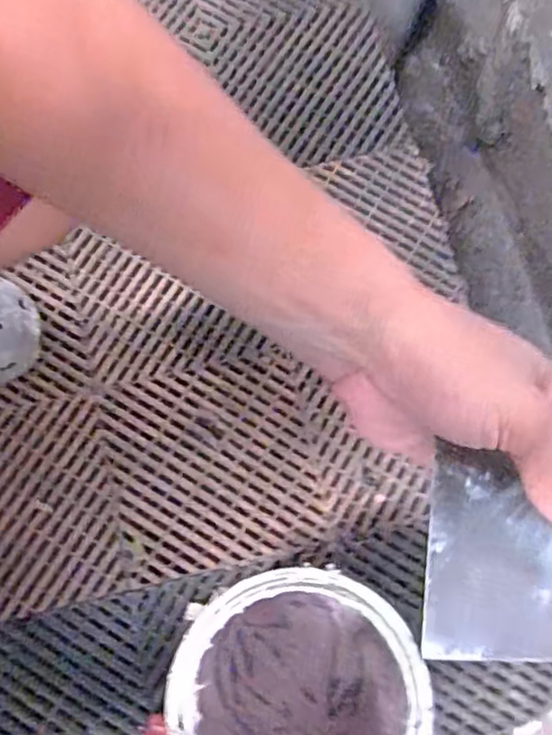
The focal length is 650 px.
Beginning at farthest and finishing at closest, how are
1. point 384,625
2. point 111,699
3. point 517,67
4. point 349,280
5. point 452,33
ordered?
point 452,33
point 517,67
point 111,699
point 384,625
point 349,280

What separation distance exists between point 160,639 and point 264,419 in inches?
9.07

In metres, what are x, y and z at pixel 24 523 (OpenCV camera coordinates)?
(-0.242, 0.152, 0.622)

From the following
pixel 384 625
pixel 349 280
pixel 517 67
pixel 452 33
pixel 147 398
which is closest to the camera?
pixel 349 280

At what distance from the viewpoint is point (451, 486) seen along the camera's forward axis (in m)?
0.279

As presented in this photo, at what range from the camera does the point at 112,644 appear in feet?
1.950

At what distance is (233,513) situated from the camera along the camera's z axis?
631mm

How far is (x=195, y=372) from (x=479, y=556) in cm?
44.0

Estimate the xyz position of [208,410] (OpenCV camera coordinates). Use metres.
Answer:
(-0.068, 0.045, 0.659)

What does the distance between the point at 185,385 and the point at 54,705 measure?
1.049ft

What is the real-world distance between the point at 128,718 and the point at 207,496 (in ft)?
0.691

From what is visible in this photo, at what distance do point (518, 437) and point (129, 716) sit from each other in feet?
1.599

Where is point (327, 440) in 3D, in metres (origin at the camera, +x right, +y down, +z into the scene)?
(0.051, 0.074, 0.652)

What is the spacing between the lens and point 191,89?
250 millimetres

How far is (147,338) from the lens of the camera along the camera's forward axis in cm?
68.4

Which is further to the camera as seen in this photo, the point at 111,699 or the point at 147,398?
the point at 147,398

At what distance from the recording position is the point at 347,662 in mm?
585

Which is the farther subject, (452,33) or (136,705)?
(452,33)

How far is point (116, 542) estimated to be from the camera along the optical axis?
2.033ft

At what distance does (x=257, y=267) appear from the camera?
271 millimetres

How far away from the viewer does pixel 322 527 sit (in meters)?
0.632

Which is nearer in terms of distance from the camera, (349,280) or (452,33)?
(349,280)

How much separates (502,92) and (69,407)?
2.304 ft
